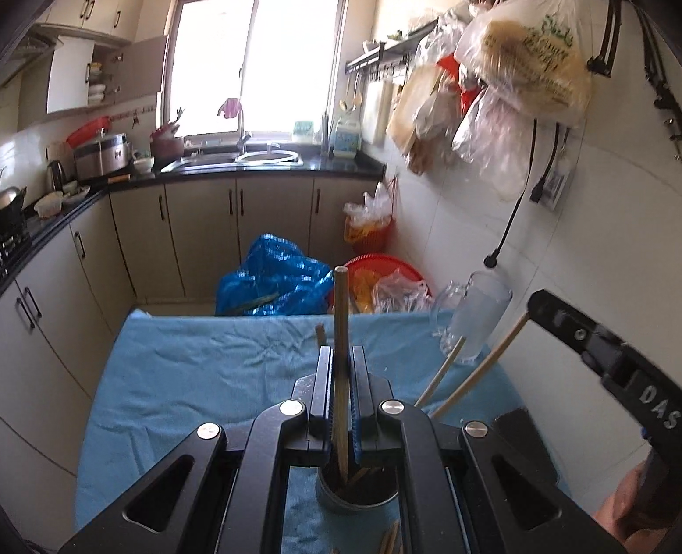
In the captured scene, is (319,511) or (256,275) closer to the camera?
(319,511)

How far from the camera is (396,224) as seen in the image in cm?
114.7

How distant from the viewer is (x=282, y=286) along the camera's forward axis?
72.2cm

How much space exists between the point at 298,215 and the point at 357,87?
891 mm

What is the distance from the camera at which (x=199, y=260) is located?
1292 mm

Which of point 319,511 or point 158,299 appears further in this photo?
point 158,299

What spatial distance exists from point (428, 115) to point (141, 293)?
1.711 metres

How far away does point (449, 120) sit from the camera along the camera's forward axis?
2.133 feet

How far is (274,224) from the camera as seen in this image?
4.224ft

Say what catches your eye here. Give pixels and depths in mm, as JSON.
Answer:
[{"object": "dark round cup", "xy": [357, 497], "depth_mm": 175}, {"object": "blue cloth", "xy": [191, 378], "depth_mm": 333}]

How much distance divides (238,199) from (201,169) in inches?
9.65

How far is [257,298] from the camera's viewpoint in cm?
72.6

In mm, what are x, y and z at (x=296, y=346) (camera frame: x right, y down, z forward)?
(-73, 113, 423)

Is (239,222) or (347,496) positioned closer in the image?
(347,496)

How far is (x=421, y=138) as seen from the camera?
2.376ft

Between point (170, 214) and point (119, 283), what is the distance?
0.513 m

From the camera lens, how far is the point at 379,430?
7.0 centimetres

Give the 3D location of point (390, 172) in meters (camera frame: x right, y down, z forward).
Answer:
(0.229, -0.489, 1.182)
